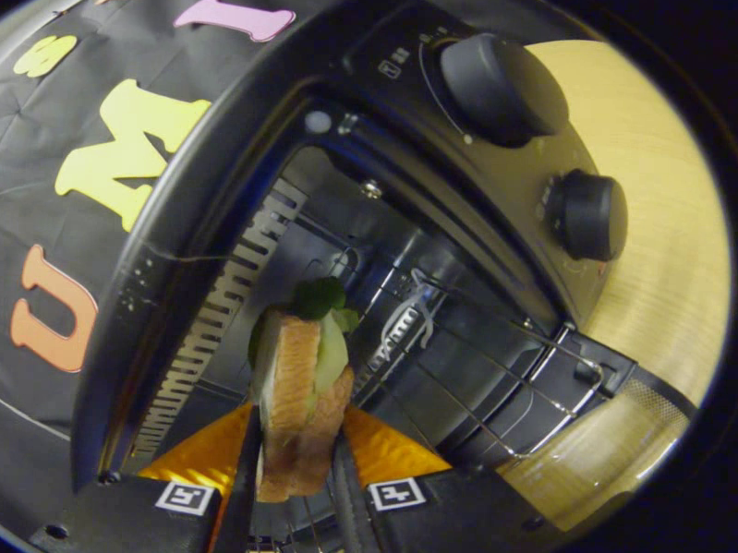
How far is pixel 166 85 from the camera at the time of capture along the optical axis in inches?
15.47

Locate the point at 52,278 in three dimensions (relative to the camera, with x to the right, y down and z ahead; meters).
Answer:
(-0.675, -0.012, 0.385)

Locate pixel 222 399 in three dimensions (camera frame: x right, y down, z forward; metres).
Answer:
(-0.140, 0.141, 0.251)

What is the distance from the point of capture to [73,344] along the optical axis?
1.359 feet

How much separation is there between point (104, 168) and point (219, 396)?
1.862ft

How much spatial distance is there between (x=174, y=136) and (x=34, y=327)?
0.625m

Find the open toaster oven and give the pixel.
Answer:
(432, 228)

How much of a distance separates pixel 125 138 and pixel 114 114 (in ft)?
0.290

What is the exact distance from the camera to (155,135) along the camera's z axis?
0.417 metres

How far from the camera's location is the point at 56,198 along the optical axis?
1.205ft

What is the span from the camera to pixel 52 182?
354 mm

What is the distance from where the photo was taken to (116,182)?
1.354 feet

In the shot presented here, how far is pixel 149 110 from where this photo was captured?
0.399 m

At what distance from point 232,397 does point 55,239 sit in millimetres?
593

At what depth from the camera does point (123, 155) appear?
0.405m
